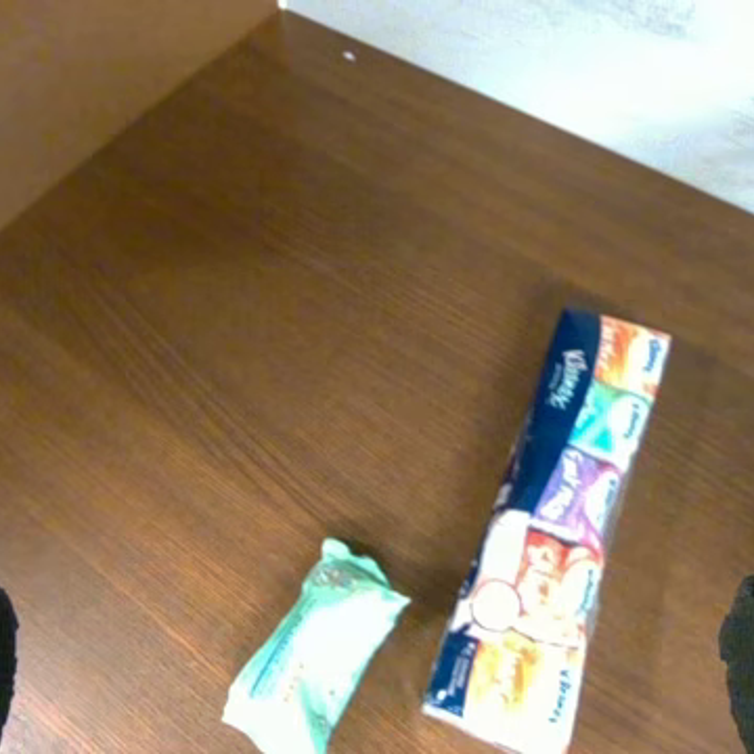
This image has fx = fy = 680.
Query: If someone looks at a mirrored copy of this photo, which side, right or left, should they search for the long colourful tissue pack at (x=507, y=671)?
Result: left
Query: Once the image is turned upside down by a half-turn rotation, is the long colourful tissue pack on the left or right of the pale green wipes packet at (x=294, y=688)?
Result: left
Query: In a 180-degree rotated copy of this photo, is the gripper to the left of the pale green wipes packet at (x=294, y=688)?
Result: yes
